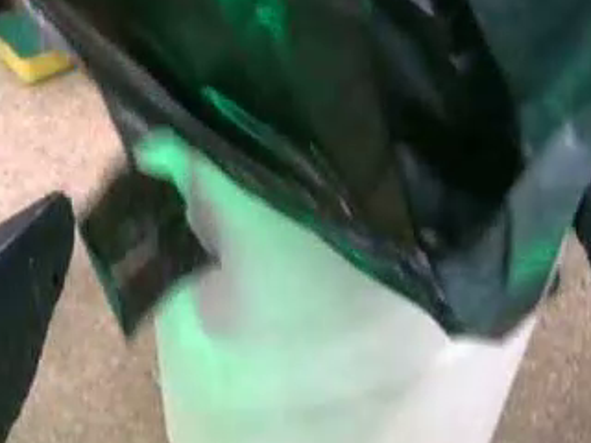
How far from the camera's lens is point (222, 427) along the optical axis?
310 millimetres

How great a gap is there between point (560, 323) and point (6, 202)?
0.49 m

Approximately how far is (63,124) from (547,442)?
1.663 ft

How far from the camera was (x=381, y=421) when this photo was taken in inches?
10.86

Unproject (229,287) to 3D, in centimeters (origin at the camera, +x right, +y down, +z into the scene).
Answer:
(-2.9, 2.2, 26.0)

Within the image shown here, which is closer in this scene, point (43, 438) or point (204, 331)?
point (204, 331)

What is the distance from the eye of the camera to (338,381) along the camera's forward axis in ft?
0.87

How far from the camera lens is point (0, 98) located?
651 mm

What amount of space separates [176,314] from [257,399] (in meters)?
0.05

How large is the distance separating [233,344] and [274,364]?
21mm

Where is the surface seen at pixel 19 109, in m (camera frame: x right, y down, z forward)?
(-0.305, -0.092, 0.640)

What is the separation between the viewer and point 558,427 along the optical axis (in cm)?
43.5

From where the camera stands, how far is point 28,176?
56.4 centimetres

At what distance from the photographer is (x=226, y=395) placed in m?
0.30

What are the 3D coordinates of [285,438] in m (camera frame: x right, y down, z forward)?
(-0.005, 0.078, 0.289)

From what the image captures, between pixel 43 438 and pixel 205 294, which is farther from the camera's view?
pixel 43 438

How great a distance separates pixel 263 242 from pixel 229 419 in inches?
3.79

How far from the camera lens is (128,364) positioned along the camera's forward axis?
0.43 m

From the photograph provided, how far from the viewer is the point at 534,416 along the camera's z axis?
43.9cm

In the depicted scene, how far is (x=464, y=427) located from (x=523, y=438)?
0.495 ft
